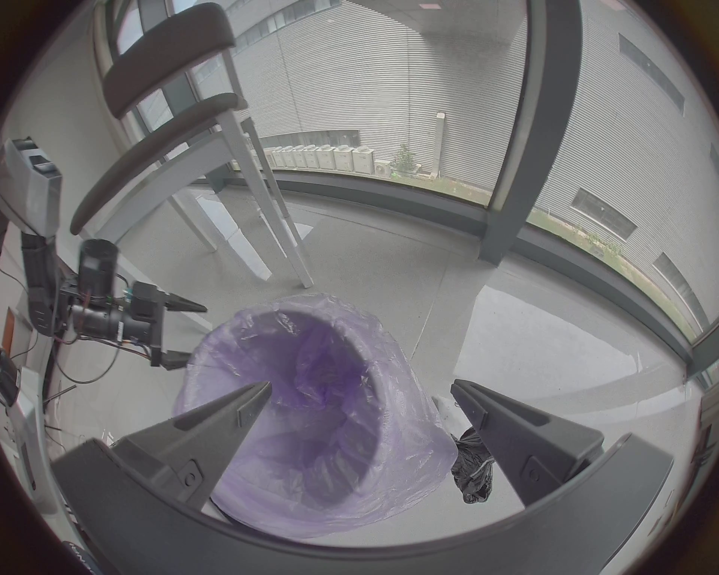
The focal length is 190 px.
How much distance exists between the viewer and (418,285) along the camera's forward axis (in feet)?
1.552

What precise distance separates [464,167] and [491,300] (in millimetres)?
379

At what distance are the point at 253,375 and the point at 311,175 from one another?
79.1cm

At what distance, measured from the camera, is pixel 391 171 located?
59.7 cm

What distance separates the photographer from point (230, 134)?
0.189 metres

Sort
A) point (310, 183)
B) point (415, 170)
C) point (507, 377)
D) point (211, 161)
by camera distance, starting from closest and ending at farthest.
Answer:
1. point (211, 161)
2. point (507, 377)
3. point (415, 170)
4. point (310, 183)

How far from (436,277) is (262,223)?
2.172 feet

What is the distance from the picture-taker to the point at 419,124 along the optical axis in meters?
0.427

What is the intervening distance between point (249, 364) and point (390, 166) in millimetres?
671

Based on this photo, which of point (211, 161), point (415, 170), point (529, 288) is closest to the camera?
point (211, 161)

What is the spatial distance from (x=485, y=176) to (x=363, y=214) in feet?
1.321

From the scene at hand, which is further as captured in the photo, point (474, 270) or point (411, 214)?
point (411, 214)

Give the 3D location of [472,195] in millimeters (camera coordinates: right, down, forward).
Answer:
(350, -287, 508)

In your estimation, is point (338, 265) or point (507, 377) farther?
point (338, 265)

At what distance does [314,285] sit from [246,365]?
312 millimetres

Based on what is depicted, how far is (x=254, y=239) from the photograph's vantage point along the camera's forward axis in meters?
0.648

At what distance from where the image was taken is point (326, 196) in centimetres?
72.6

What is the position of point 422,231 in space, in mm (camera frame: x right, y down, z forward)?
(197, -176, 569)

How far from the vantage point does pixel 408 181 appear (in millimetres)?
596

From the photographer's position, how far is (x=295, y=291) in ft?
1.665

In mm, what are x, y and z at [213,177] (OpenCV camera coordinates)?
(-863, -662, 892)

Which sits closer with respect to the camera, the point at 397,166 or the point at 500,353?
the point at 500,353

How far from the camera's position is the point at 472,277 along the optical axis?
18.26 inches
